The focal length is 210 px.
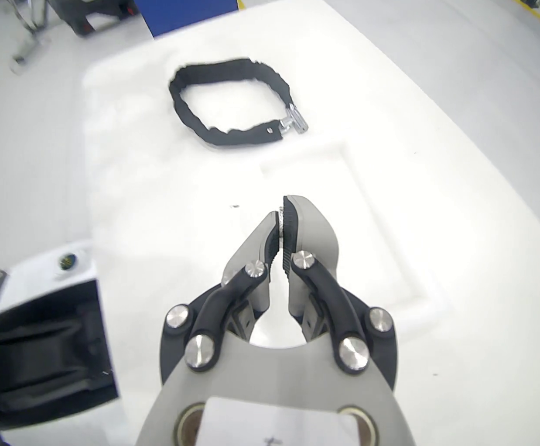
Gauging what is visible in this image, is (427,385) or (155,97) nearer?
(427,385)

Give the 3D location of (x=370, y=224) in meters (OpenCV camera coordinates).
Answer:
(0.129, 0.002, 0.262)

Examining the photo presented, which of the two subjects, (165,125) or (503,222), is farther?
(165,125)

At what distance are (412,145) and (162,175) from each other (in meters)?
0.382

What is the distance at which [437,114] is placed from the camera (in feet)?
1.029

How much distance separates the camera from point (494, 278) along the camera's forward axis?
0.244 metres

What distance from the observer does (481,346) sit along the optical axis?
225mm

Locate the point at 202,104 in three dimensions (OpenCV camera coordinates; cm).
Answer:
(-11.8, -21.1, 36.2)

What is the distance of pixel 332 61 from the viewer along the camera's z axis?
37.1cm

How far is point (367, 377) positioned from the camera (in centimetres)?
5.7

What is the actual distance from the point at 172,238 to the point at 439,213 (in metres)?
0.360

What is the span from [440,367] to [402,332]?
0.055 m

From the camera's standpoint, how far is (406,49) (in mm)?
1200

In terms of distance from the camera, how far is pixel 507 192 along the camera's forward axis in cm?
26.9

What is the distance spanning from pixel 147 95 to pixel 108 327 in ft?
1.288

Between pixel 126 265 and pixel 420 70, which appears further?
pixel 420 70

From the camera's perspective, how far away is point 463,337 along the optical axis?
0.230 m

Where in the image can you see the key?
(280, 207)
